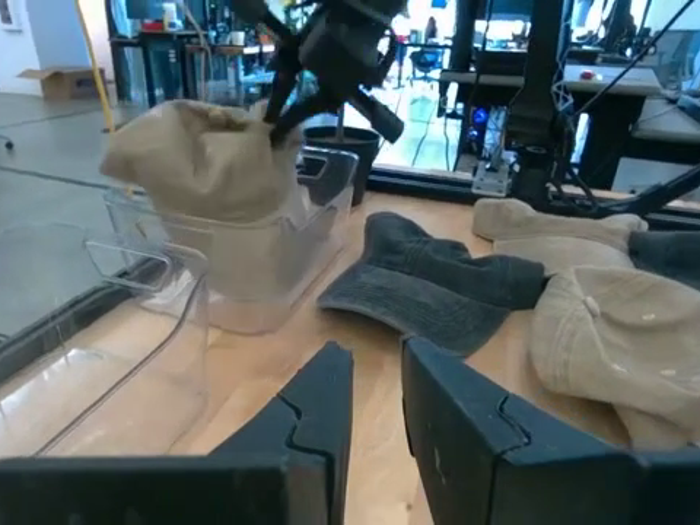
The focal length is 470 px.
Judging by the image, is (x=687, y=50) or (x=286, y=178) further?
(x=687, y=50)

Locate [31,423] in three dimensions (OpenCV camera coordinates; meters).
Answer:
(-0.214, 0.108, 0.303)

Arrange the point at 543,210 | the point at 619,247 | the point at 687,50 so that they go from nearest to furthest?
the point at 619,247
the point at 543,210
the point at 687,50

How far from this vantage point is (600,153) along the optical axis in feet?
3.51

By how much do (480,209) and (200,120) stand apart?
14.95 inches

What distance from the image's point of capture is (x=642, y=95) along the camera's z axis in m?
1.00

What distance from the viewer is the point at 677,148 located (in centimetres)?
102.3

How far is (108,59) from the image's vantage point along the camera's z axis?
16.664 ft

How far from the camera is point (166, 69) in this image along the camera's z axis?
4.69 m

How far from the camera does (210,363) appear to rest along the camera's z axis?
37.1 cm

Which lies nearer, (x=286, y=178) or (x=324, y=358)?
(x=324, y=358)

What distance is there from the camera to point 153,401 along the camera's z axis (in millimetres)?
328

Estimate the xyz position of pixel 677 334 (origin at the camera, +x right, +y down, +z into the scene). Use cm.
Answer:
(25.0, 5.5, 36.9)

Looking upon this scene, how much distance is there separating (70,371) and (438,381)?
14.17 inches

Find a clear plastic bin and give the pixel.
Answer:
(260,263)

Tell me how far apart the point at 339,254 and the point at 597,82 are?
0.84 metres

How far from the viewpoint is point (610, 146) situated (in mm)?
1056

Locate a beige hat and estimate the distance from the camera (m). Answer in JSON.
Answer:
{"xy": [201, 158], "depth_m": 0.376}

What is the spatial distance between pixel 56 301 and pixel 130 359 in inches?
3.57
